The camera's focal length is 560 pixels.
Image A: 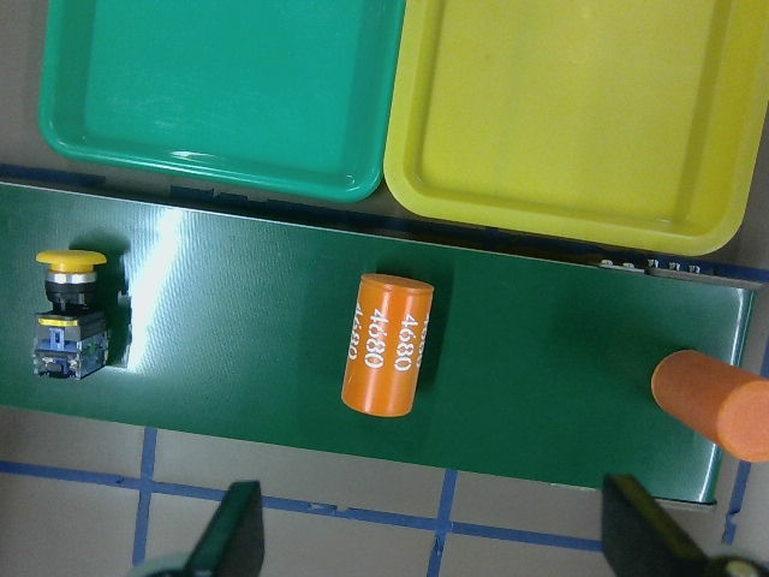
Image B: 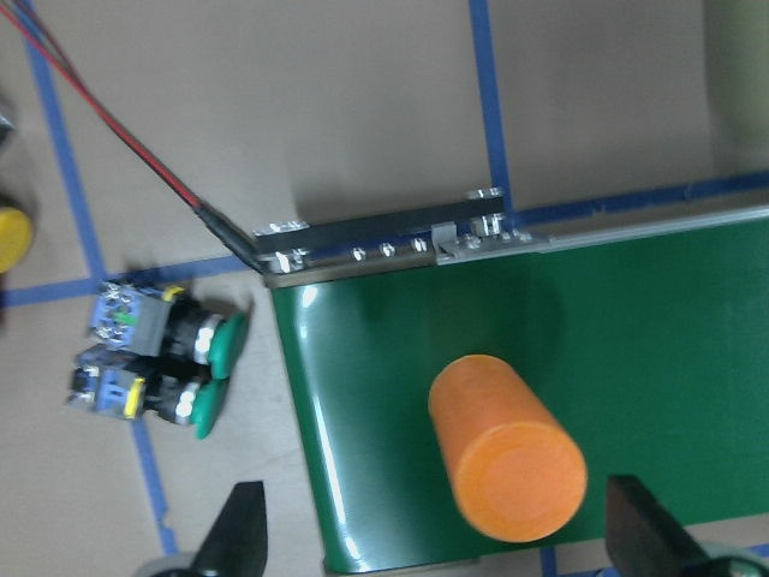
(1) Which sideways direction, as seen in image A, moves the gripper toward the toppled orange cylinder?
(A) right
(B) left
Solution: (A)
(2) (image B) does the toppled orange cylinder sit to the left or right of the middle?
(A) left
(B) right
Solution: (B)
